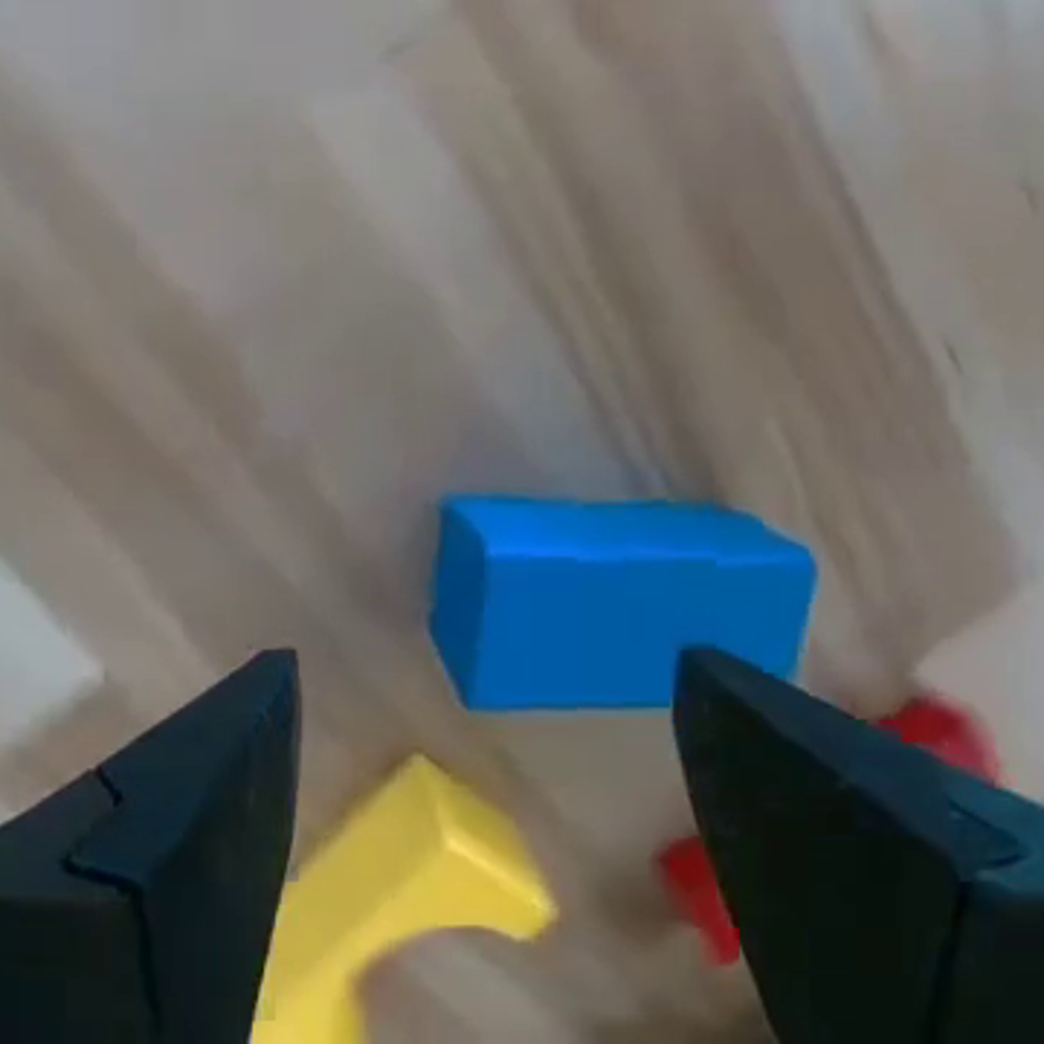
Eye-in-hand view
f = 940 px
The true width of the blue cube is 39 millimetres.
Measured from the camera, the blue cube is 156 millimetres away.
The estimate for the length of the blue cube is 67 millimetres.
